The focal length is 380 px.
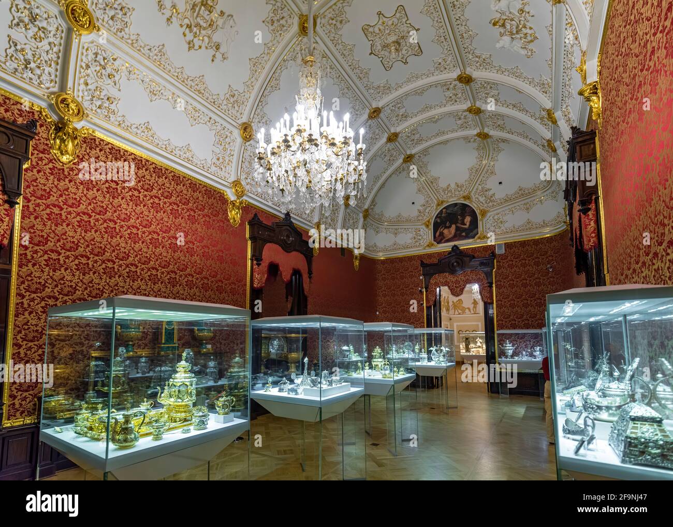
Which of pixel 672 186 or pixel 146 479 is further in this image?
pixel 146 479

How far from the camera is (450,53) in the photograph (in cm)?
849

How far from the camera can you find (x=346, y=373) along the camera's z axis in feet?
16.5

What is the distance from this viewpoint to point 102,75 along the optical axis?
572 centimetres

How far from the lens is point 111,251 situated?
232 inches

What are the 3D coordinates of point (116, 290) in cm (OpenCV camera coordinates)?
(-343, 42, 587)

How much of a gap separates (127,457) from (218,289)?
17.1ft

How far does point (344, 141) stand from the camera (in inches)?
250

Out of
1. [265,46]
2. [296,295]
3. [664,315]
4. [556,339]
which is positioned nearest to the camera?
[664,315]

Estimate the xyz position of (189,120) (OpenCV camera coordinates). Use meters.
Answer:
(-2.82, -2.75, 7.24)

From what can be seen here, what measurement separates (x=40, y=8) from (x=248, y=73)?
11.5 feet

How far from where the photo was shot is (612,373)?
2.12 m

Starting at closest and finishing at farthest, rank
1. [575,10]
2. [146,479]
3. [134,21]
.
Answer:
[146,479] → [575,10] → [134,21]

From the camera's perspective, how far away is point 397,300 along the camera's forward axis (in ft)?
47.5

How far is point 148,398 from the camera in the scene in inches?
131

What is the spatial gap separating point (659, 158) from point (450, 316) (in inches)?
796

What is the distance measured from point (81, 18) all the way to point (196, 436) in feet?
18.7

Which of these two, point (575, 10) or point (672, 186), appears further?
point (575, 10)

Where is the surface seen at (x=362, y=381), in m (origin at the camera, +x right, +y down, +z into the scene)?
(0.37, 1.69, 5.39)

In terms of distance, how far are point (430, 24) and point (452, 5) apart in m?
0.59

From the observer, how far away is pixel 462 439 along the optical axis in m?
6.45

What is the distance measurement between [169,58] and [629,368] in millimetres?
7418

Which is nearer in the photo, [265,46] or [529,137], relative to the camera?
[265,46]
